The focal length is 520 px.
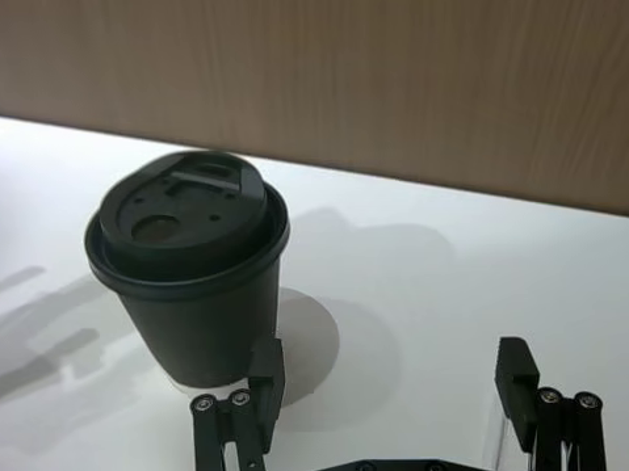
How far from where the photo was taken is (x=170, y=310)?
0.22 meters

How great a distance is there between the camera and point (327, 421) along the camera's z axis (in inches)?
10.42

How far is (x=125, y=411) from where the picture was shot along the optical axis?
0.28 m

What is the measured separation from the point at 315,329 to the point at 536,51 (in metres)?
0.24

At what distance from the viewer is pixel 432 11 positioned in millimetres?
362

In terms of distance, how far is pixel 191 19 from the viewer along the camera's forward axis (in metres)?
0.43

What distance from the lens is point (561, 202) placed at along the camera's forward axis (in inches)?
16.26

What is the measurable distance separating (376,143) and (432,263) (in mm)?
128

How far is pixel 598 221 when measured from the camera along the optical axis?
0.40 metres

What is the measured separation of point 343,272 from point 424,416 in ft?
0.40

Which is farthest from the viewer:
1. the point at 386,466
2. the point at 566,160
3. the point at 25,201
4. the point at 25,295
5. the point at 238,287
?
the point at 25,201

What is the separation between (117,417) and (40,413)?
0.132 ft

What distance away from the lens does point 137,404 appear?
0.28m

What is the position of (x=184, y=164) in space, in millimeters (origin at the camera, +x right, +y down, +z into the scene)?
(-64, -35, 262)

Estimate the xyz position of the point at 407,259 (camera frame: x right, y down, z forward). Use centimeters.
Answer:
(6.7, 1.7, 36.9)

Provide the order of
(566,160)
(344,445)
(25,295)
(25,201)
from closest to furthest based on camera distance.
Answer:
(344,445) < (25,295) < (566,160) < (25,201)

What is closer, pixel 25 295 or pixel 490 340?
pixel 490 340

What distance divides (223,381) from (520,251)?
0.23 m

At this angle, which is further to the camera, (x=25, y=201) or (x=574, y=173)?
(x=25, y=201)

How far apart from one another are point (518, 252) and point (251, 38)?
0.27 m

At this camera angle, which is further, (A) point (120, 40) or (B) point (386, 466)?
(A) point (120, 40)

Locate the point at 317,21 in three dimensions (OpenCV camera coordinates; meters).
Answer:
(0.002, -0.162, 0.396)

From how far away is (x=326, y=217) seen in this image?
1.352 feet
